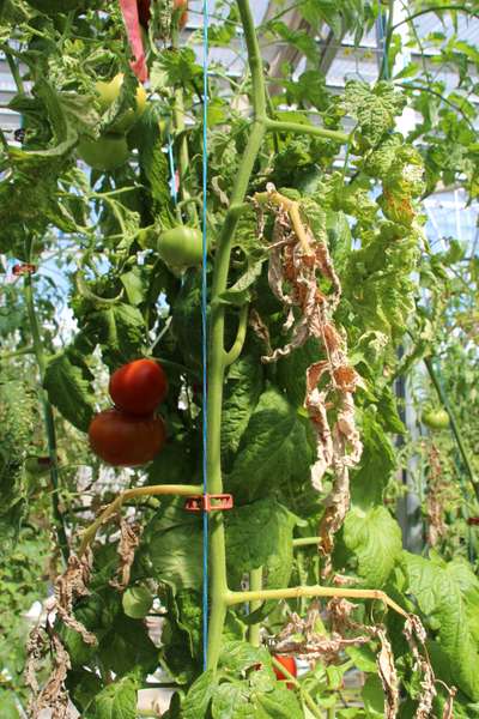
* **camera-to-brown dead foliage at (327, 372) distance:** 111 centimetres.
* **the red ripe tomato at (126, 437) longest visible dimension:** 7 centimetres.
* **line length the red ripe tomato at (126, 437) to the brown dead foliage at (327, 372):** 22 centimetres.
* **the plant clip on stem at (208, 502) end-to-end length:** 4 centimetres.
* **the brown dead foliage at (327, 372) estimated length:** 34 centimetres.
